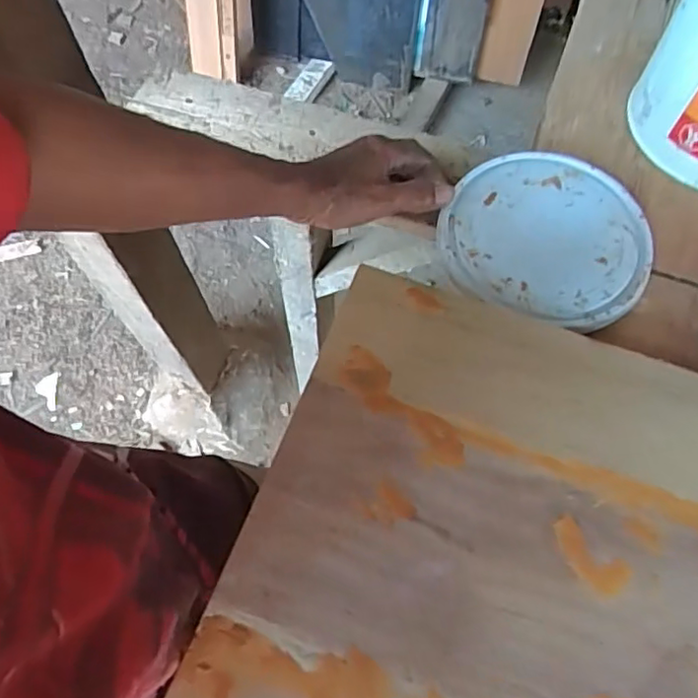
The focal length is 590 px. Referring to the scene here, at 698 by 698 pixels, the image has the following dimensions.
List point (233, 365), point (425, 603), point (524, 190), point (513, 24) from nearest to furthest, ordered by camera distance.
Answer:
point (425, 603) < point (524, 190) < point (233, 365) < point (513, 24)

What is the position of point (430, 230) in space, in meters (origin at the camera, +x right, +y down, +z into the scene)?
(0.076, -0.111, 0.553)

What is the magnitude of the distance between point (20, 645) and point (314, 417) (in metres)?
0.222

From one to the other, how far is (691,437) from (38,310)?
4.533 feet

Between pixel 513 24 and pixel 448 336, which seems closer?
pixel 448 336

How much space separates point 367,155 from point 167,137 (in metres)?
0.168

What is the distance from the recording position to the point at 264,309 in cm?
144.6

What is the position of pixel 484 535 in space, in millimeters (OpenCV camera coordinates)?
(88, 122, 387)

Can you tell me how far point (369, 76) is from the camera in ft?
5.796

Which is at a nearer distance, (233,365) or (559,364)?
(559,364)

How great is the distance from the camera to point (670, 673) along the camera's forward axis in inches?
14.00

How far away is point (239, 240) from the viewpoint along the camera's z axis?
1.522 meters

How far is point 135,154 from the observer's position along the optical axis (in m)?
0.377

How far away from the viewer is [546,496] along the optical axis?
0.397 meters

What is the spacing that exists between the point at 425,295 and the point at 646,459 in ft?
0.633

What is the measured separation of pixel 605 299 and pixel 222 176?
31.1cm

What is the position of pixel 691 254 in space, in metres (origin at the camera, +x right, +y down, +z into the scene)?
(0.292, -0.080, 0.507)

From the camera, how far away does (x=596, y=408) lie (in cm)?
42.2

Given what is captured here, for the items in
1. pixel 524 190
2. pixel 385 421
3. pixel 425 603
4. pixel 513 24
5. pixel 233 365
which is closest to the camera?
pixel 425 603

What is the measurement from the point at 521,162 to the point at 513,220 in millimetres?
65

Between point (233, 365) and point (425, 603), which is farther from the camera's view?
point (233, 365)

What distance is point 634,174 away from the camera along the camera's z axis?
0.546 m

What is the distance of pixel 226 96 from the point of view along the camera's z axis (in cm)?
61.5
